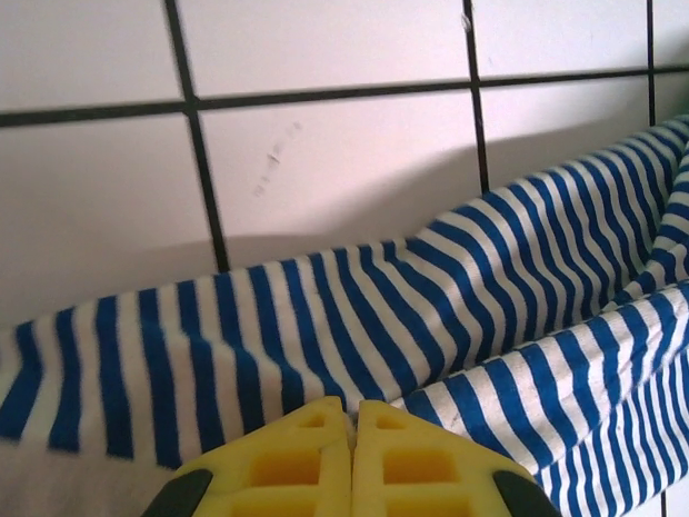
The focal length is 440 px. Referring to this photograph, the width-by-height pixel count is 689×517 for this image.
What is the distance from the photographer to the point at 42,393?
99 mm

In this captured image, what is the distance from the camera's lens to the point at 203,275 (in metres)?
0.127

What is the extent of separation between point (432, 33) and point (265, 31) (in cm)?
5.9

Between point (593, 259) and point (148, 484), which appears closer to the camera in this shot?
point (148, 484)

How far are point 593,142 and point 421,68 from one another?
0.089m

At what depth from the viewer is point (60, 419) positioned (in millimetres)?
98

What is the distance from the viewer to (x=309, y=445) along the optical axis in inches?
2.81

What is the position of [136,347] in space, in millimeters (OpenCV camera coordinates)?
(-52, 22, 108)

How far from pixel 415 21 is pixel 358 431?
0.132 m

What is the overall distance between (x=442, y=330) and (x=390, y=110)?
0.242ft

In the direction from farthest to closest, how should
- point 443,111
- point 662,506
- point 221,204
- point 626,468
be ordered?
point 662,506 → point 626,468 → point 443,111 → point 221,204

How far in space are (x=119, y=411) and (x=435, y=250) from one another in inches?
4.04

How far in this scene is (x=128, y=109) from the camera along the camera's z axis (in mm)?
116

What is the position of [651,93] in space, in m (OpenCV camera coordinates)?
(0.139, -0.074, 0.199)

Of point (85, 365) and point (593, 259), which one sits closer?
point (85, 365)

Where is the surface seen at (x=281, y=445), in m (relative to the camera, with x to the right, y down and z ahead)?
(-0.010, 0.031, 0.071)

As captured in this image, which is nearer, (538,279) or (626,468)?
(538,279)

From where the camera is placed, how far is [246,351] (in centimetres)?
11.7

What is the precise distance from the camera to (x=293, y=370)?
120 millimetres

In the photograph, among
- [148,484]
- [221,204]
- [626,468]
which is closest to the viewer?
[148,484]

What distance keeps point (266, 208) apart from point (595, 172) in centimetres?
13.3

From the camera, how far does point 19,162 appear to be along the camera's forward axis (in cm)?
10.7

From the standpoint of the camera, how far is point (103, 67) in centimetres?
11.2
